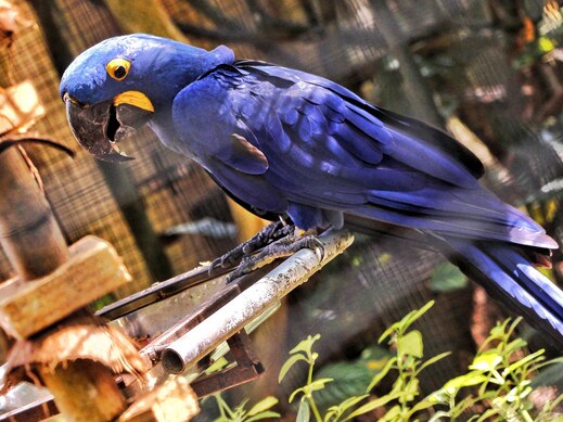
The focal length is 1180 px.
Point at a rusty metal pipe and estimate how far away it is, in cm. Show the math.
Position in the image: (250, 303)
Endpoints: (163, 366), (349, 233)
Apparent size = sqrt((349 - 163)^2 + (366 - 233)^2) = 229 px
Physical size ≈ 25.6 cm
Depth = focal length * physical size / apparent size = 1180 * 25.6 / 229 = 131.9 cm
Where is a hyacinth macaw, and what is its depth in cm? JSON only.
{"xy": [334, 169], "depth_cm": 158.9}
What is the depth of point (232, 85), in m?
1.629
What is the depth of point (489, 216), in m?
1.508
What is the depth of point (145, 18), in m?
2.129
